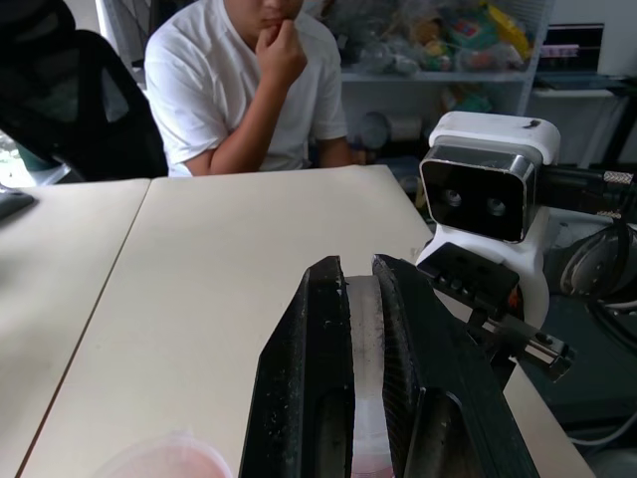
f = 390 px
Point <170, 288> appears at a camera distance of 411 millimeters.
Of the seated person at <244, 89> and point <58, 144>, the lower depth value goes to the seated person at <244, 89>.
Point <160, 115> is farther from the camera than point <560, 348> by 659 millimeters.
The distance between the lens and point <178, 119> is 787 millimeters.
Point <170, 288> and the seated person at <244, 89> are 544 millimeters apart.
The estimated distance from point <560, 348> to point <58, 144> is 1276 millimeters.
